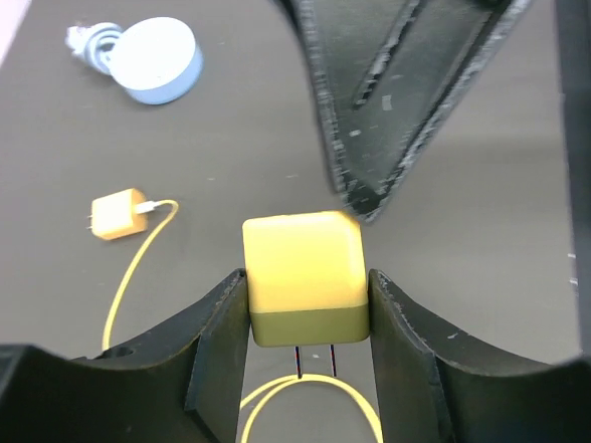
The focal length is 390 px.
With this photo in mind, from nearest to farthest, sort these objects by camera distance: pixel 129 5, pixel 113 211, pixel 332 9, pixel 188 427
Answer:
pixel 188 427 → pixel 332 9 → pixel 113 211 → pixel 129 5

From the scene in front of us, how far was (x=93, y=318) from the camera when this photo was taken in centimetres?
38.3

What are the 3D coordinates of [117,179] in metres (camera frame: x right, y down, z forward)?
(-0.197, -0.047, 0.440)

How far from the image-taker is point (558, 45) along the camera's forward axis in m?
0.370

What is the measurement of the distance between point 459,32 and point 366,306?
0.087 metres

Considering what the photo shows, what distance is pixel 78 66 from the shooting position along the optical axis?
526 mm

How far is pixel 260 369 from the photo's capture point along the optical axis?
1.071ft

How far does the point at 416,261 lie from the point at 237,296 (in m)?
0.239

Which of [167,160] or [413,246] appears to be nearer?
[413,246]

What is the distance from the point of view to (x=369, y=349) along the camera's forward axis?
311 mm

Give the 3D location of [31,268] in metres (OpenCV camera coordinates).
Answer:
(-0.283, 0.051, 0.425)

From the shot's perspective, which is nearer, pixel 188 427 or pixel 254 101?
pixel 188 427

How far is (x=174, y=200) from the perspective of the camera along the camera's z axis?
0.410 m

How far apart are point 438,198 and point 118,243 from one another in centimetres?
31.9

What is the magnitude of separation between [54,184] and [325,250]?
44.3cm

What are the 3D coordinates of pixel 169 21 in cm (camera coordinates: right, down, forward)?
(-14.7, -23.4, 46.4)

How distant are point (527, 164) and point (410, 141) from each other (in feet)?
0.905

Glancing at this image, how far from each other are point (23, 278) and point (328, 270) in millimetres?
423

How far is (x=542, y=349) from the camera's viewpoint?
0.281 meters

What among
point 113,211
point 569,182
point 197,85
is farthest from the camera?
point 197,85

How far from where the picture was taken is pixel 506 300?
29.8 cm

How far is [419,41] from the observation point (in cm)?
10.9

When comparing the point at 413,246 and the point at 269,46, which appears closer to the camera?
the point at 413,246
